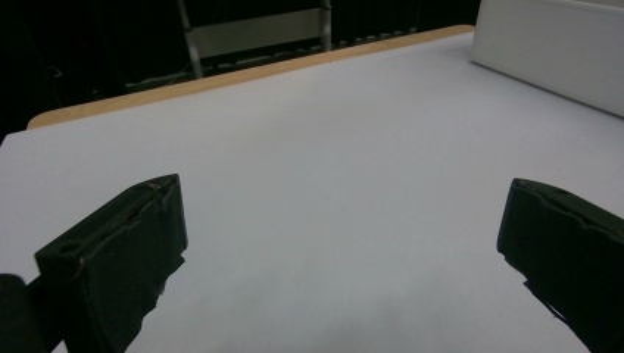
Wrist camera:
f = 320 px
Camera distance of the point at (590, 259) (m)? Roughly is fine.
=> 0.07
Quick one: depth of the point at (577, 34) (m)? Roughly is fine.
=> 0.33
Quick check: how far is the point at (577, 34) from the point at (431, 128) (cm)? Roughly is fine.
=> 19
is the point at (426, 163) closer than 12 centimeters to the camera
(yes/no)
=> No.
